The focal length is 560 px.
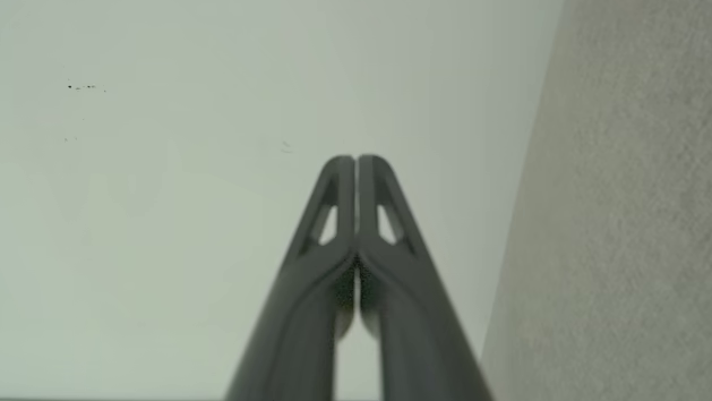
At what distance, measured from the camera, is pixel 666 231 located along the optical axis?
0.733ft

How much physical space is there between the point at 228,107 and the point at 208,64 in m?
0.060

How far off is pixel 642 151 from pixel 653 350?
8.4 centimetres

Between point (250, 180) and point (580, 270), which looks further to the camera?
point (250, 180)

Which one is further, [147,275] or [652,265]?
[147,275]

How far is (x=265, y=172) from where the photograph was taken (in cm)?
73.1

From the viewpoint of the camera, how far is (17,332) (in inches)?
36.41

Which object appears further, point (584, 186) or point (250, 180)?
point (250, 180)

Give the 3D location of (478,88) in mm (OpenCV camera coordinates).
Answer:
(148, -135, 652)

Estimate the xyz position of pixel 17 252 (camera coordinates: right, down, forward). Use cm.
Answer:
(-49.8, 7.6, 81.1)

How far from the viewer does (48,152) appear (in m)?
0.702

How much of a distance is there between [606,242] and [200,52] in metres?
0.495

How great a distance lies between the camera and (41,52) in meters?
0.615

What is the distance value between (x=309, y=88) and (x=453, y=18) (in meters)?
0.186

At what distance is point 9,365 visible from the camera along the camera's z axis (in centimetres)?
98.3

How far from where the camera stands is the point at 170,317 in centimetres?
91.0

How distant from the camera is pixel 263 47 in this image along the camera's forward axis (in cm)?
61.5

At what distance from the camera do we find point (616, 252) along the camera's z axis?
26.6 centimetres

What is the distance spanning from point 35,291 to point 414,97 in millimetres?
662

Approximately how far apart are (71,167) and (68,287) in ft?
0.781

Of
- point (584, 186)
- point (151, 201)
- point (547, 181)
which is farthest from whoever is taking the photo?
point (151, 201)

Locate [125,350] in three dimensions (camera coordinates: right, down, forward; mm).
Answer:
(-392, 254, 960)

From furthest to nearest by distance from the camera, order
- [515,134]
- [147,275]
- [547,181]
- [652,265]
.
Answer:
[147,275] > [515,134] > [547,181] > [652,265]
